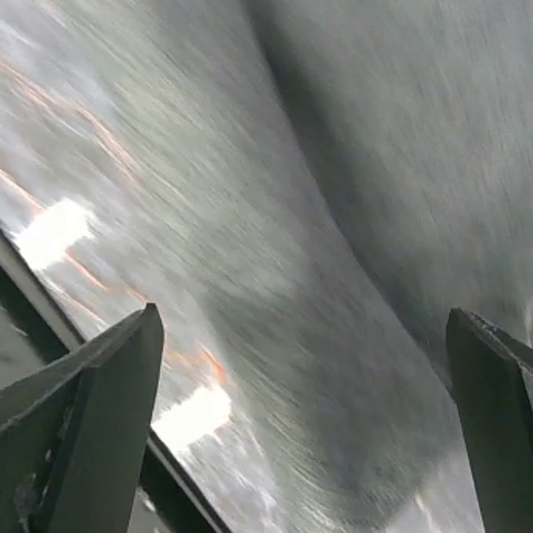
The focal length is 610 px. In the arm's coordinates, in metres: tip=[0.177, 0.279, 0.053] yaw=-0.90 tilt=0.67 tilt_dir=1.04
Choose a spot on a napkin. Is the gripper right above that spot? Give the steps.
Napkin: at (484, 97)
Where the gripper would land: (341, 273)
Offset right in the image ≈ 0.040 m
Offset up in the image ≈ 0.054 m
Image right, in the arm's axes = (cos(yaw), sin(yaw)) = (cos(-0.90), sin(-0.90)) = (0.622, -0.783)
Image up, in the arm's axes = (-sin(yaw), cos(yaw)) = (0.783, 0.622)
Move = offset right × image right + offset up × image up = 0.040 × (0.622, -0.783) + 0.054 × (0.783, 0.622) = (0.067, 0.002) m
New position = tip + move = (0.177, 0.279) + (0.067, 0.002) = (0.244, 0.281) m
Length of the move = √(0.067² + 0.002²) = 0.067 m
Lined up (within 0.02 m)? 0.067 ≥ 0.02, so no
